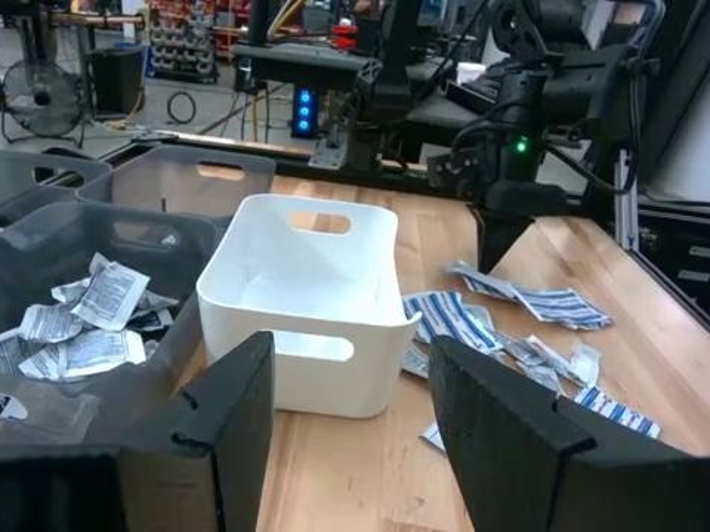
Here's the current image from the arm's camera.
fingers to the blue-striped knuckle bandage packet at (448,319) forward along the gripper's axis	27.7 centimeters
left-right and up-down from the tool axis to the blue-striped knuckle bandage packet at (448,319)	Right 10.6 centimeters, then down 12.6 centimeters
